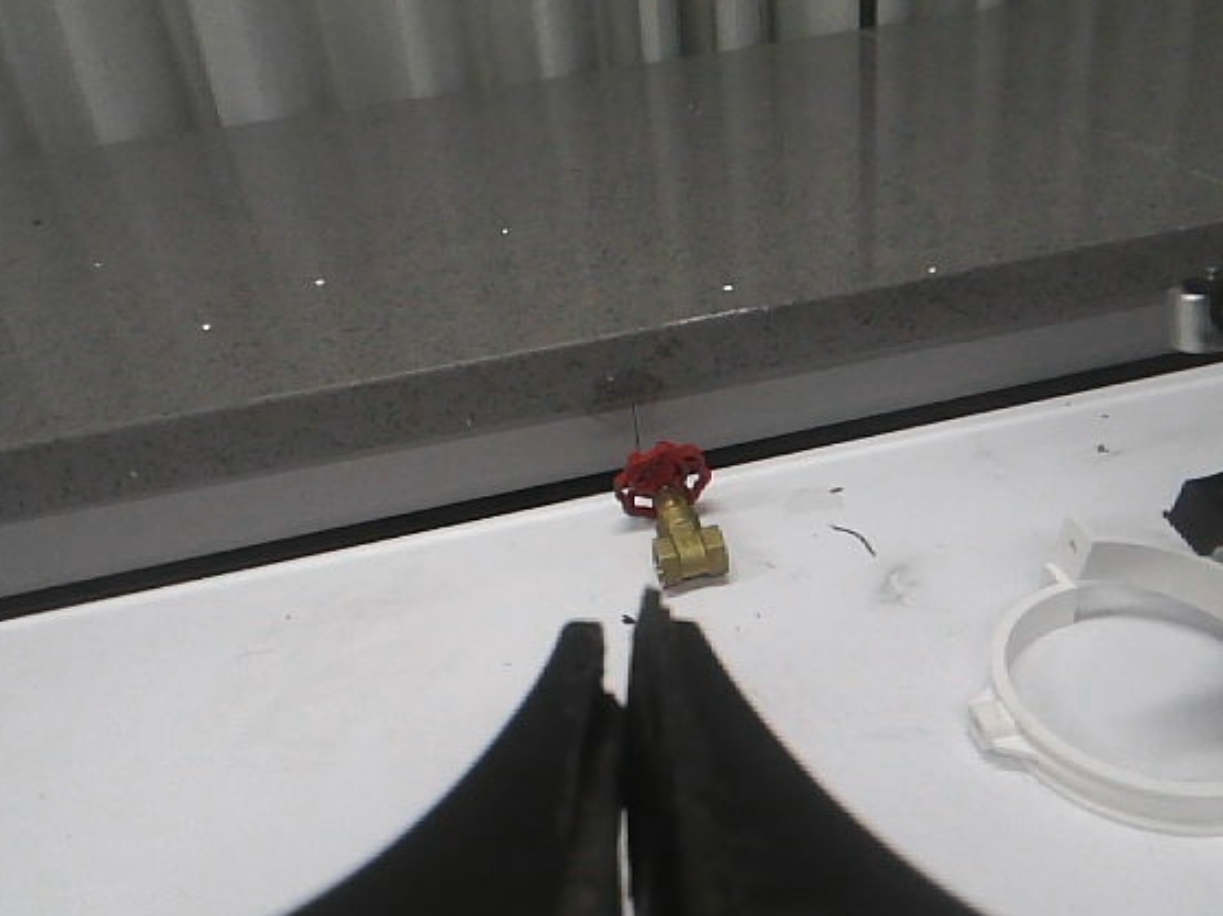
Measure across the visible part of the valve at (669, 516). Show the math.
Actual size ≈ 7.1 cm
Opposite edges: (655, 447), (683, 579)
Size in pixels = √((683 − 655)² + (579 − 447)²) = 135 px
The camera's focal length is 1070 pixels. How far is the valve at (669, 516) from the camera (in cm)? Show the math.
Depth = focal length × actual size ÷ size in pixels = 1070 × 7.1 ÷ 135 = 56.3 cm
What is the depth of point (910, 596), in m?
0.504
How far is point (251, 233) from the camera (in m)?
0.774
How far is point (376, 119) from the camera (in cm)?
103.0
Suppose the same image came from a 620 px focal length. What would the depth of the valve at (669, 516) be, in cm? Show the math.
Depth = focal length × actual size ÷ size in pixels = 620 × 7.1 ÷ 135 = 32.6 cm
